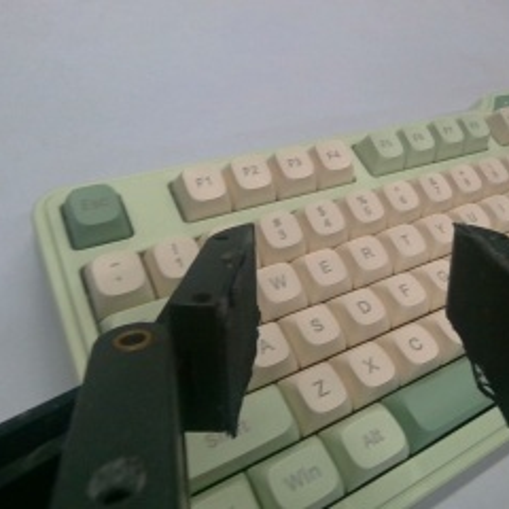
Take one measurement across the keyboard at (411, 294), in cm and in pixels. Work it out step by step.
Actual span ≈ 14.0 cm
Endpoints: (376, 131), (452, 479)
Span in the image = √((452 - 376)² + (479 - 131)²) = 356 px
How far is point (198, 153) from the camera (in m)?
0.231
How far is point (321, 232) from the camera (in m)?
0.169
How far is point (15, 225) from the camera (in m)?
0.184
